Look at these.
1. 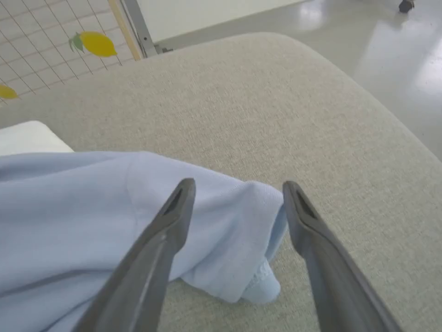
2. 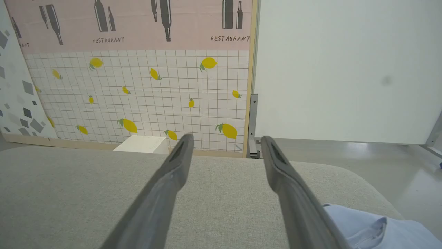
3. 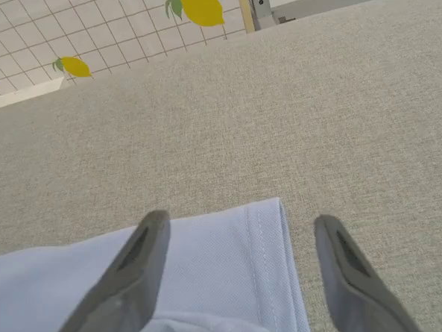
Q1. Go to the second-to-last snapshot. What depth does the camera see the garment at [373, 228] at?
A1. It's 22.1 centimetres away.

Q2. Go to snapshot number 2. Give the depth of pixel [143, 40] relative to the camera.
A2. About 79.8 centimetres.

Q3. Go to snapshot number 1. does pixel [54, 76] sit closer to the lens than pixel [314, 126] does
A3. no

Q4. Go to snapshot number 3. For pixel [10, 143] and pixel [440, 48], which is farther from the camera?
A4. Farther: pixel [10, 143]

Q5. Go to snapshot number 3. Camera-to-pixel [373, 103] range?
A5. The camera is 25.1 centimetres from pixel [373, 103].

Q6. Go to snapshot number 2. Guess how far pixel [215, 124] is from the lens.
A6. It's about 93.0 centimetres away.

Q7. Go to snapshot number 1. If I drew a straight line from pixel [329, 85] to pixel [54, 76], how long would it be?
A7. It's about 82.7 centimetres.

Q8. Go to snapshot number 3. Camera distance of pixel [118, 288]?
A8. Its depth is about 8.0 centimetres.

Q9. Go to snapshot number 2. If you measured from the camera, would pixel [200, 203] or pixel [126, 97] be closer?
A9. Going with pixel [200, 203].

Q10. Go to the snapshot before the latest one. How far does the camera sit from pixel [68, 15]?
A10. Looks like 77.9 centimetres.

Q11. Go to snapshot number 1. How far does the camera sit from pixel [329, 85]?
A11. About 25.9 centimetres from the camera.

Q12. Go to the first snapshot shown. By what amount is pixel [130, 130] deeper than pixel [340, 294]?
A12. My estimate is 17.5 centimetres.

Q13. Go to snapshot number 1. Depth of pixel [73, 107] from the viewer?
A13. It's about 27.4 centimetres away.

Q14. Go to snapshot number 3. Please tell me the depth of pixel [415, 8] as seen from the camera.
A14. It's roughly 33.3 centimetres from the lens.

